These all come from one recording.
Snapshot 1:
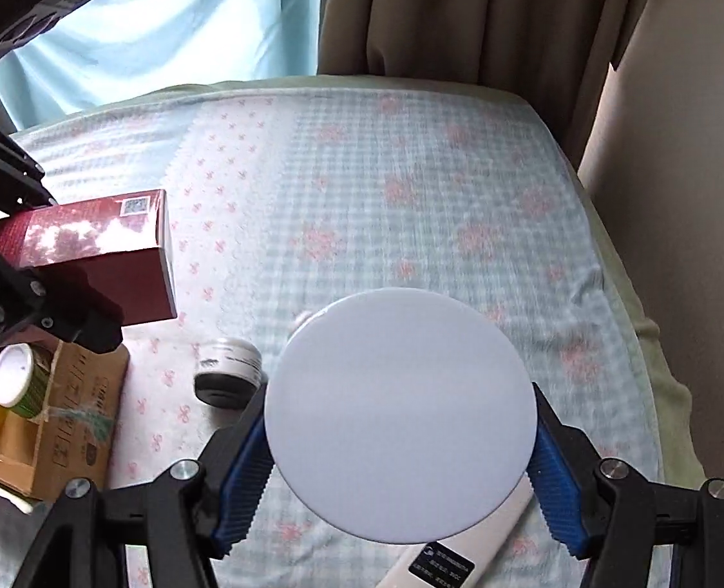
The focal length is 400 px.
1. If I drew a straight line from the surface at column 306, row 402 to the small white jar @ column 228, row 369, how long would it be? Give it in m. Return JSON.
{"result_m": 0.207}
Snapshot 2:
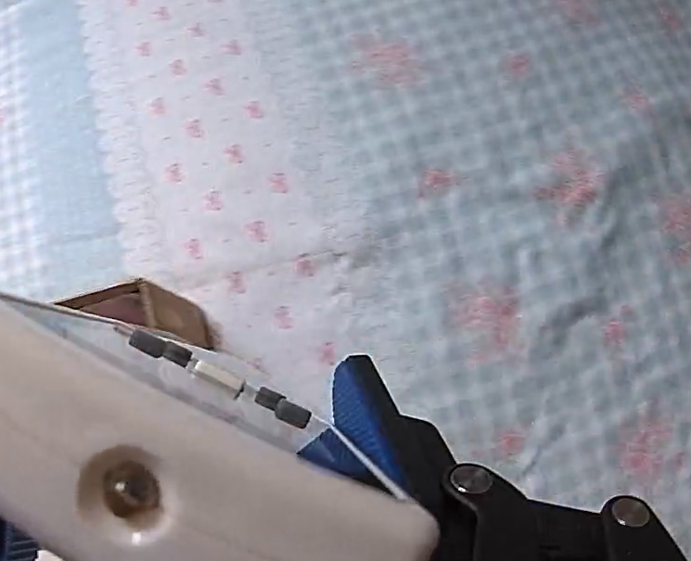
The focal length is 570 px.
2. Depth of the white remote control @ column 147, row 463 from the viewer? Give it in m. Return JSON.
{"result_m": 0.061}
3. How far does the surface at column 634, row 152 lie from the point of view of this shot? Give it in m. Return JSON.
{"result_m": 0.368}
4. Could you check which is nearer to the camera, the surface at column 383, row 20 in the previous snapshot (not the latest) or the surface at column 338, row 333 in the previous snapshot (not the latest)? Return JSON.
{"result": "surface at column 338, row 333 in the previous snapshot (not the latest)"}
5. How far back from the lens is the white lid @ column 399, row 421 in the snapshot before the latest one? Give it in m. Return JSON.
{"result_m": 0.090}
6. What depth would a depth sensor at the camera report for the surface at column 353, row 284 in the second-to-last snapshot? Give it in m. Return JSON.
{"result_m": 0.375}
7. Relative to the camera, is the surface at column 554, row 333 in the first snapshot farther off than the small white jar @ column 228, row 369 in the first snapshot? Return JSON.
{"result": true}
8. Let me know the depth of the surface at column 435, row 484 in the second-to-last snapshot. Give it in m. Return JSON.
{"result_m": 0.083}
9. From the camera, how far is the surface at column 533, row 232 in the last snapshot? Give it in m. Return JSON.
{"result_m": 0.374}
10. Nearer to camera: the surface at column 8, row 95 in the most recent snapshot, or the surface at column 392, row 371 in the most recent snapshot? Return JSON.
{"result": "surface at column 392, row 371 in the most recent snapshot"}
